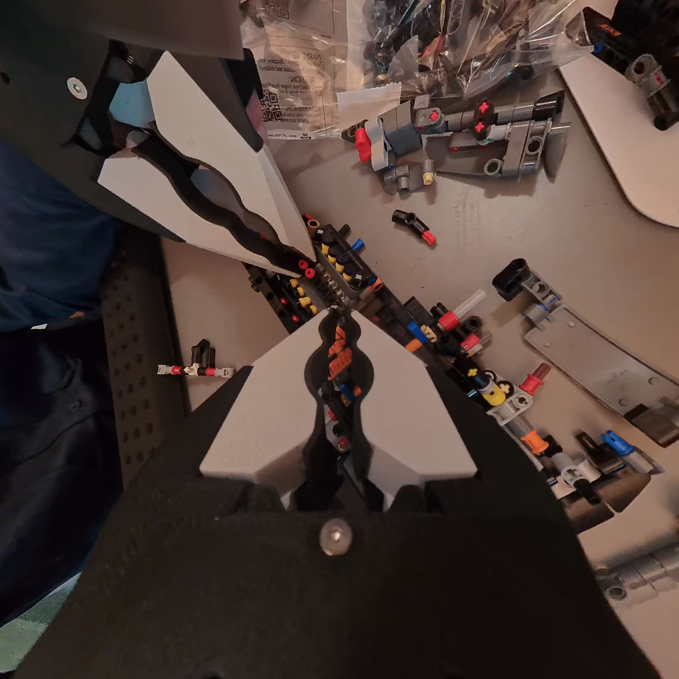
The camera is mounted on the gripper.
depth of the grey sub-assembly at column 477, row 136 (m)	0.145
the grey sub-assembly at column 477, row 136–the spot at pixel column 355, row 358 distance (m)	0.134
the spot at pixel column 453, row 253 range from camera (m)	0.167
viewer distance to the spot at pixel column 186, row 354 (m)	0.274
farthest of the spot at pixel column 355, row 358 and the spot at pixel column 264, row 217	spot at pixel column 264, row 217
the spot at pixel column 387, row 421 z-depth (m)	0.076
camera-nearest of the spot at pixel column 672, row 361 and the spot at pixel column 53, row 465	spot at pixel column 672, row 361
